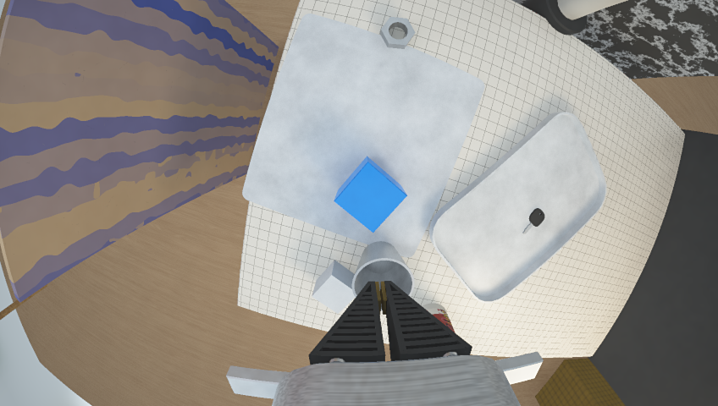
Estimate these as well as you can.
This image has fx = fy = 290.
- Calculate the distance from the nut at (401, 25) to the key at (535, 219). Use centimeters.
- My estimate is 35.0 cm.
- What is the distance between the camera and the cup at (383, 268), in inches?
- Roughly 16.8 in from the viewpoint.
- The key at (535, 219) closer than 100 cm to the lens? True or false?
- true
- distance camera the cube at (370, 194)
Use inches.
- Approximately 13.3 in.
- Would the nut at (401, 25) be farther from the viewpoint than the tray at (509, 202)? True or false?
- false
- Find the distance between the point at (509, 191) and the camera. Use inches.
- Roughly 15.6 in.
